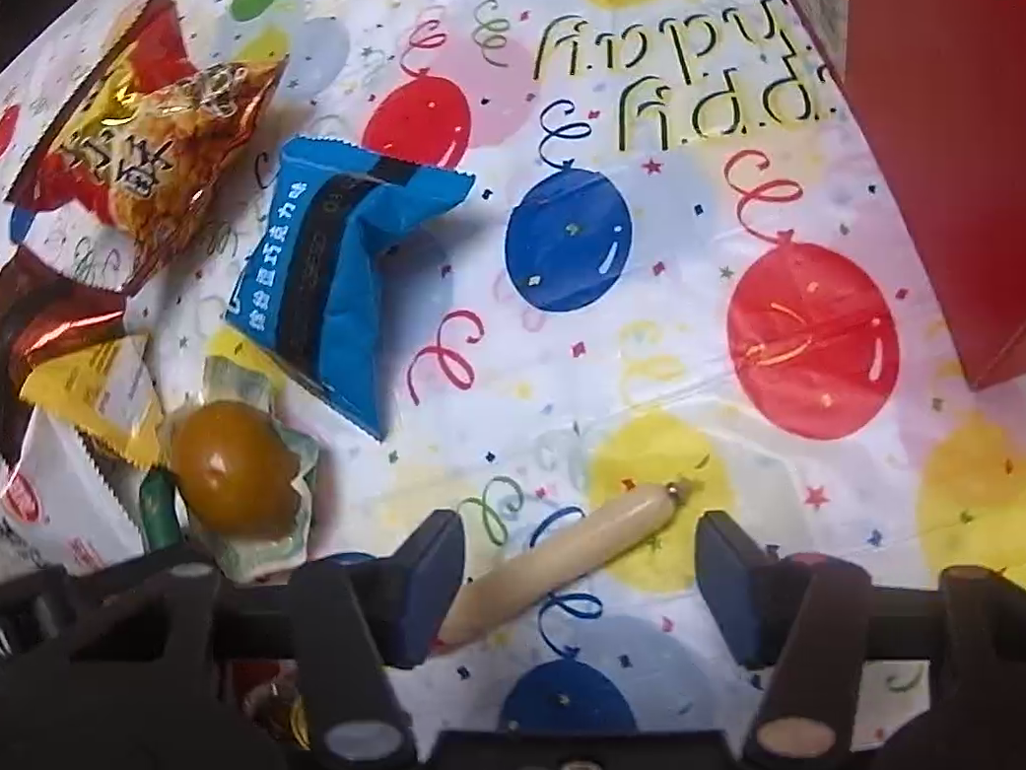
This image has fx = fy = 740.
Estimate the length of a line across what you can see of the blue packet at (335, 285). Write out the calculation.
Real size ≈ 6.9 cm
Opposite edges: (301, 382), (381, 155)
Apparent size = √((381 - 301)² + (382 - 155)²) = 241 px
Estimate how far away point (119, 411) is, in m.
0.214
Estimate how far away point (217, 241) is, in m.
0.254
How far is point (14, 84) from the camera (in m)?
0.378
